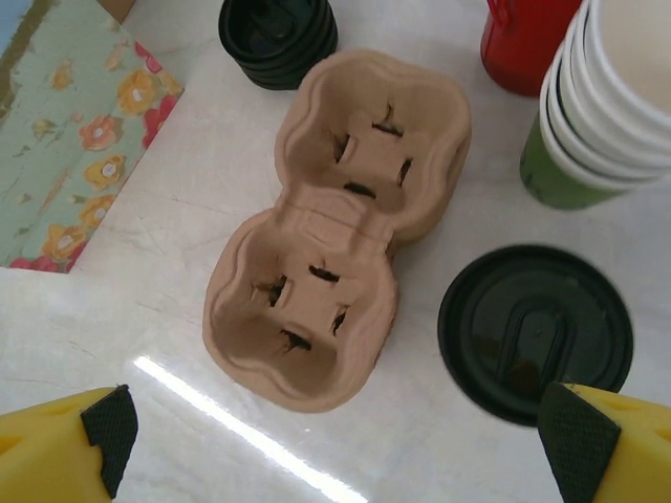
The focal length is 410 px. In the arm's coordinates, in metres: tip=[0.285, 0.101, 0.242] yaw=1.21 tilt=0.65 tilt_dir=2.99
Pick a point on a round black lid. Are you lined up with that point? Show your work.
Round black lid: pixel (529, 319)
Spot straight below the gripper: (374, 359)
Gap right in the image ≈ 0.075 m
Gap up in the image ≈ 0.021 m
Image right, in the arm's axes = (cos(yaw), sin(yaw)) = (cos(1.21), sin(1.21)) = (0.353, 0.936)
Image up, in the arm's axes = (-sin(yaw), cos(yaw)) = (-0.936, 0.353)
Move = gap right × image right + gap up × image up = 0.075 × (0.353, 0.936) + 0.021 × (-0.936, 0.353) = (0.007, 0.078) m
New position = tip + move = (0.285, 0.101) + (0.007, 0.078) = (0.292, 0.179) m
Length of the move = √(0.007² + 0.078²) = 0.078 m
Lined up (within 0.02 m)? 0.078 ≥ 0.02, so no
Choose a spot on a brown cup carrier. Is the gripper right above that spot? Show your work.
Brown cup carrier: pixel (373, 138)
Spot straight below the gripper: (374, 359)
Gap right in the image ≈ 0.000 m
Gap up in the image ≈ 0.143 m
Image right, in the arm's axes = (cos(yaw), sin(yaw)) = (cos(1.21), sin(1.21)) = (0.353, 0.936)
Image up, in the arm's axes = (-sin(yaw), cos(yaw)) = (-0.936, 0.353)
Move = gap right × image right + gap up × image up = 0.000 × (0.353, 0.936) + 0.143 × (-0.936, 0.353) = (-0.134, 0.050) m
New position = tip + move = (0.285, 0.101) + (-0.134, 0.050) = (0.151, 0.151) m
Length of the move = √((-0.134)² + 0.050²) = 0.143 m
Lined up (within 0.02 m)? 0.143 ≥ 0.02, so no
